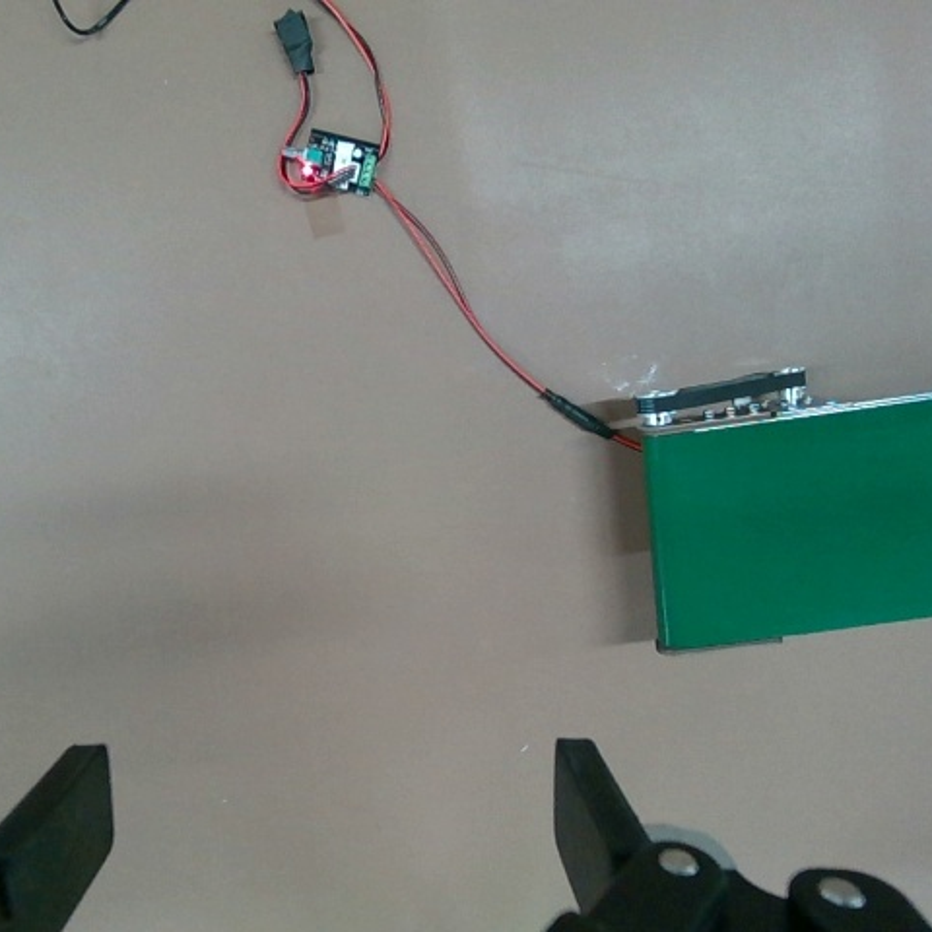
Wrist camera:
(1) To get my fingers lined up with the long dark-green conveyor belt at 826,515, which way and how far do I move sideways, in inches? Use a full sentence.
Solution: The lateral shift required before the jaws line up with the long dark-green conveyor belt at 826,515 is 11.8 in to the right.
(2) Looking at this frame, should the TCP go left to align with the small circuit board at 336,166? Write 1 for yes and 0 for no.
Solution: 1
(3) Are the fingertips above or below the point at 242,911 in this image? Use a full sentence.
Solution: The fingertips appear above the point at 242,911 in the image.
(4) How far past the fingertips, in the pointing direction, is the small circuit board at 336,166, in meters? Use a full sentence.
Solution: The forward distance from the fingertips along the gripper's axis to the small circuit board at 336,166 is 0.372 m.
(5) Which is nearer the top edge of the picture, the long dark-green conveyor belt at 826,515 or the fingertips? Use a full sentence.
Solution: The long dark-green conveyor belt at 826,515 is nearer the top of the picture than the fingertips.
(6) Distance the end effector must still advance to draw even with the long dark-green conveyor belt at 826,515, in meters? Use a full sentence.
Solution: The axial distance from the jaws to the long dark-green conveyor belt at 826,515 is 0.328 m.
